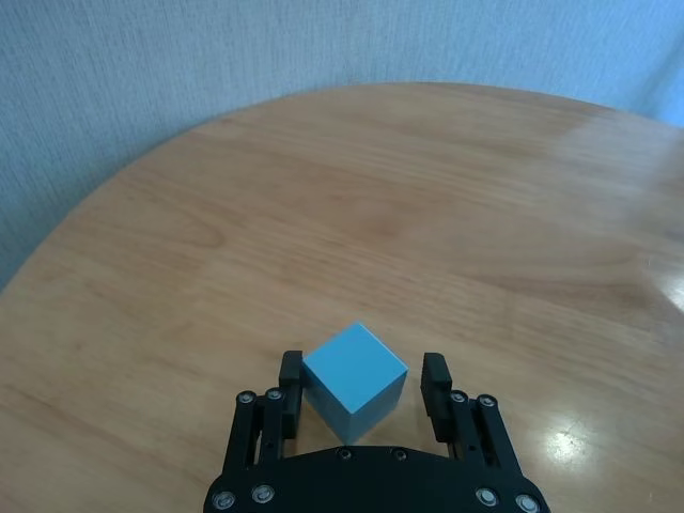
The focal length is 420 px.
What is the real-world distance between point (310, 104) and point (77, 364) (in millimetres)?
301

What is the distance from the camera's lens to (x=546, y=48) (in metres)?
0.692

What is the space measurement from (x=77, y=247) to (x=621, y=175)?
394 millimetres

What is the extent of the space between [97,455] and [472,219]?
24.5 cm

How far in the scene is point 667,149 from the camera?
0.366 m

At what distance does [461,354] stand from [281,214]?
0.144 meters

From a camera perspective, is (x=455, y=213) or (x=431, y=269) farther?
(x=455, y=213)

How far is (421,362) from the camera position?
0.201 meters

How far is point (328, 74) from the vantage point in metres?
0.432

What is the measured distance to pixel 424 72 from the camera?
526mm

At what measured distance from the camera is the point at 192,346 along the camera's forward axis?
20.2cm

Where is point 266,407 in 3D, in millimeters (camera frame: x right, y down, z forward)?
(-23, 48, 138)

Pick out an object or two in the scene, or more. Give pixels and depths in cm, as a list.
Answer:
- cube (355, 378): 15.9 cm

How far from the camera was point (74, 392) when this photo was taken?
182mm

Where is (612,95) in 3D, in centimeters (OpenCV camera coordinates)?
(68.4, -41.0, 103.0)

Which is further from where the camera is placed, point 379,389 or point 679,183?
point 679,183

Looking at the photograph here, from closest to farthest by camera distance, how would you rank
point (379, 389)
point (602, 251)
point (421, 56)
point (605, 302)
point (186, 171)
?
1. point (379, 389)
2. point (605, 302)
3. point (602, 251)
4. point (186, 171)
5. point (421, 56)

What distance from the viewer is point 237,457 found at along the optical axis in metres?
0.117
